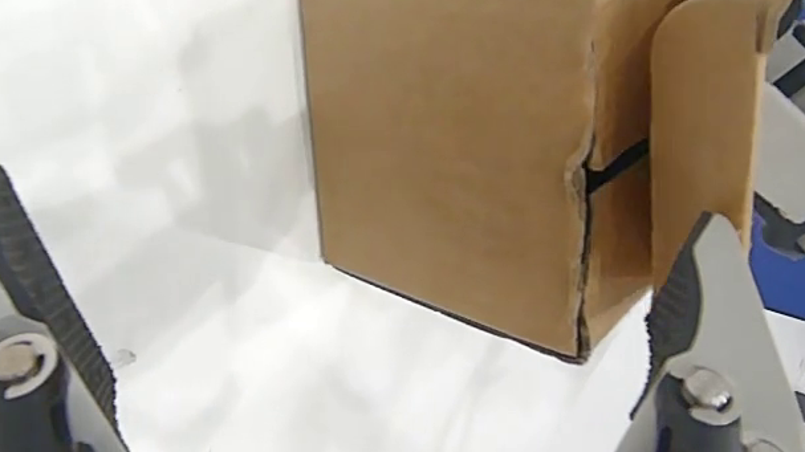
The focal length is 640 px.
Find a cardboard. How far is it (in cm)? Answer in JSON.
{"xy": [524, 142], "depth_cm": 13.1}
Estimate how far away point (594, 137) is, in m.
0.12
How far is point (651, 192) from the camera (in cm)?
14.1
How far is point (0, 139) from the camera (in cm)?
12.1
